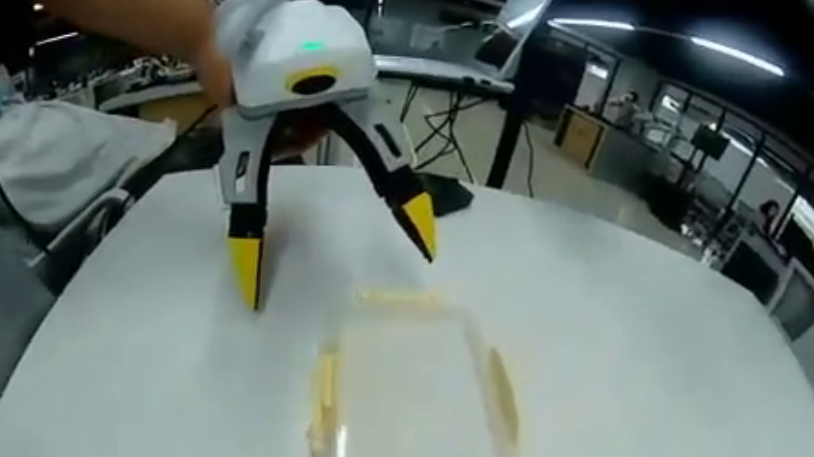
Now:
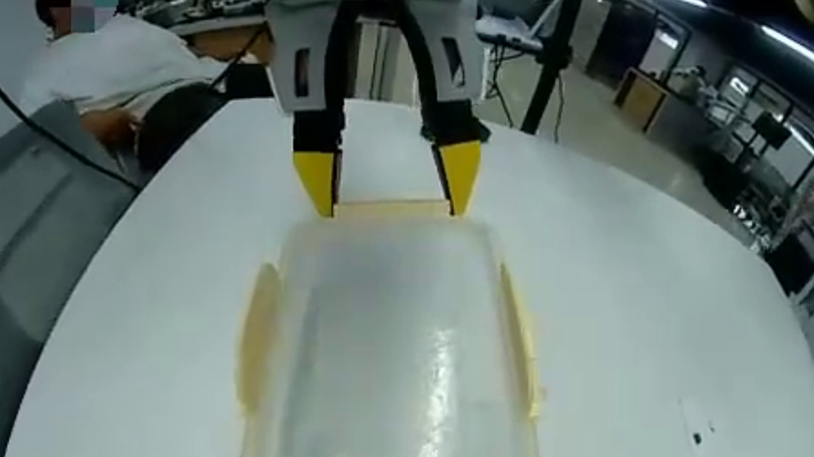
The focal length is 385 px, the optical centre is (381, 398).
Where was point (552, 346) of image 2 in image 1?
out of view
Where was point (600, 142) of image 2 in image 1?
[547, 186]
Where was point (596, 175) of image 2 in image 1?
[588, 233]
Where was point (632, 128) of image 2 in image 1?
[575, 166]
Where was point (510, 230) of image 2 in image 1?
[526, 326]
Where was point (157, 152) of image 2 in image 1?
[93, 236]
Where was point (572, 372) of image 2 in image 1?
out of view
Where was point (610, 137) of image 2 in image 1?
[557, 179]
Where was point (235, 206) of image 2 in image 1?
[164, 325]
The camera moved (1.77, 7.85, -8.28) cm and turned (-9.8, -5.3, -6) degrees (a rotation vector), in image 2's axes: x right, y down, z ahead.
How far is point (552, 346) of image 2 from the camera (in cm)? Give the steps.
Same point in image 1: out of view, so can't triangulate
Depth by eye ≈ 28.4 cm
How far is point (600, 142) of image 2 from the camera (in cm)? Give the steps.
Same point in image 1: (547, 186)
Lens distortion: too large to triangulate
Depth by eye ≈ 219.4 cm
